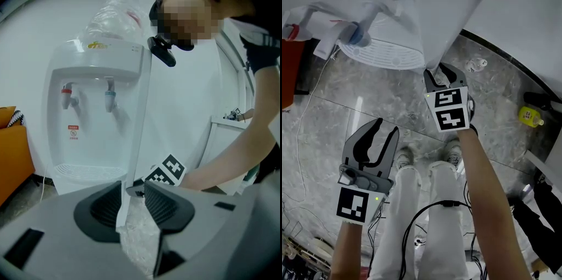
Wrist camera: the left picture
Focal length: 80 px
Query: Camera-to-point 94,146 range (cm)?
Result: ~22.6 cm
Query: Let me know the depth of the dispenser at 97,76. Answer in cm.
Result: ~17.1 cm
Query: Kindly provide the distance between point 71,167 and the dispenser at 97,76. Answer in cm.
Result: ~28.5 cm
